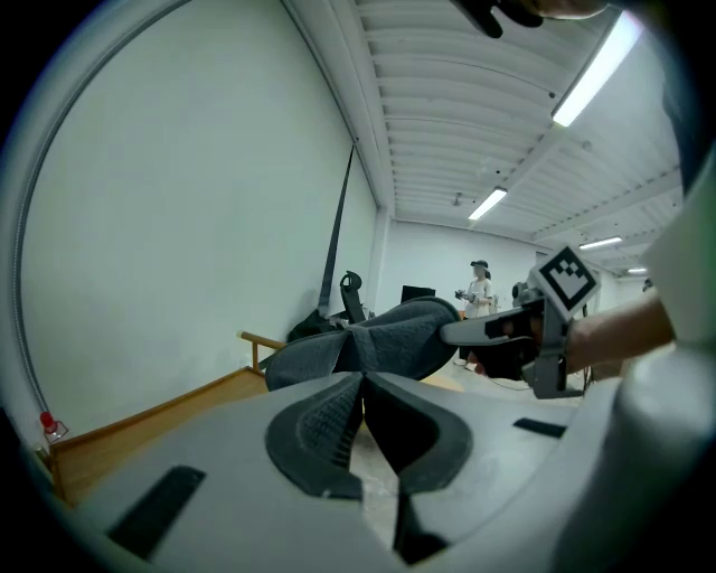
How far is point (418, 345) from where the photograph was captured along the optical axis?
0.644 feet

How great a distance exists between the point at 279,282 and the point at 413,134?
2.326 meters

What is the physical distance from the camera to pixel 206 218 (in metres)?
0.452

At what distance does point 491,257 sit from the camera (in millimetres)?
3611

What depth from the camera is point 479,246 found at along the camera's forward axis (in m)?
3.695

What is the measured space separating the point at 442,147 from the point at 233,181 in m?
2.477

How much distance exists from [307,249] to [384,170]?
6.590 feet

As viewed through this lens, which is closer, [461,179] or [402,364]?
[402,364]

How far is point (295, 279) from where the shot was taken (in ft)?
3.737

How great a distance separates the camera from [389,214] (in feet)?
11.934

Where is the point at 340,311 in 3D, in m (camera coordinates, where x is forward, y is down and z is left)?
(2.049, 0.282, 0.217)

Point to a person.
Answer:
[481, 290]

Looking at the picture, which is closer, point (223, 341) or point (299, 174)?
point (223, 341)

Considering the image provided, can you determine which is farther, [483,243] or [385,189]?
[483,243]

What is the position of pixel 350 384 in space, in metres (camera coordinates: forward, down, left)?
(0.092, 0.056, 0.004)

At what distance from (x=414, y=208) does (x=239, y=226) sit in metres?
4.078

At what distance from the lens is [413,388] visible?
7.9 centimetres

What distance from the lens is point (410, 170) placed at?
2.412 m

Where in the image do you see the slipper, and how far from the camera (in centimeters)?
[380, 341], 19.5 centimeters
